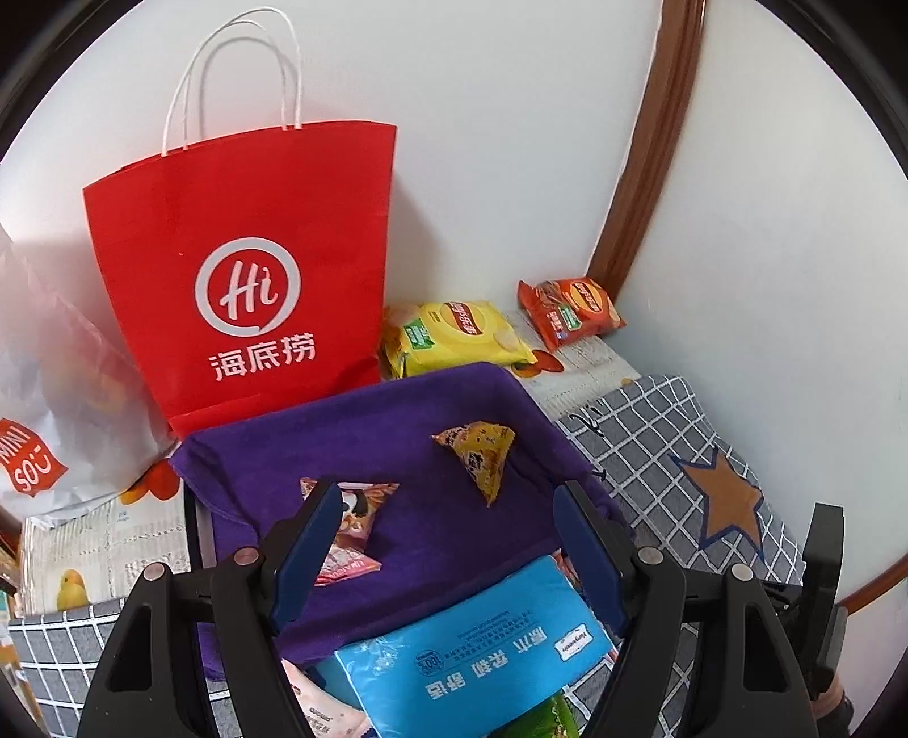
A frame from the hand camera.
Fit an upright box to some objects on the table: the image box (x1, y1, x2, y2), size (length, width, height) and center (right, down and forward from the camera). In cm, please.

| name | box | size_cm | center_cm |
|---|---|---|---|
| yellow chip bag | [432, 421, 516, 507] | [7.7, 2.7, 6.5] | [1.8, 7.0, 29.5] |

